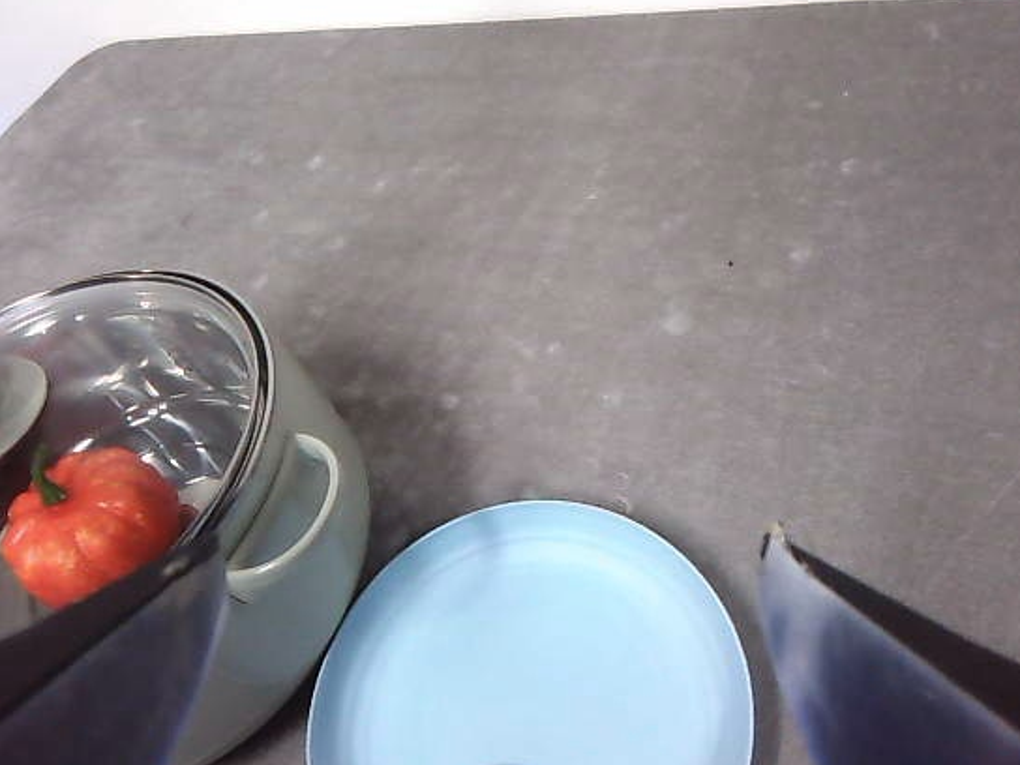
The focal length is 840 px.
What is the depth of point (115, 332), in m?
0.468
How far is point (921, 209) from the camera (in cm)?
51.4
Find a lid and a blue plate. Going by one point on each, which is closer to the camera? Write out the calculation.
Lid: at (150, 357), depth ≈ 48.1 cm
Blue plate: at (542, 644), depth ≈ 41.4 cm
Compare the depths: 41.4 < 48.1
Closer to the camera: blue plate
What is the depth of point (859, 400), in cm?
44.8
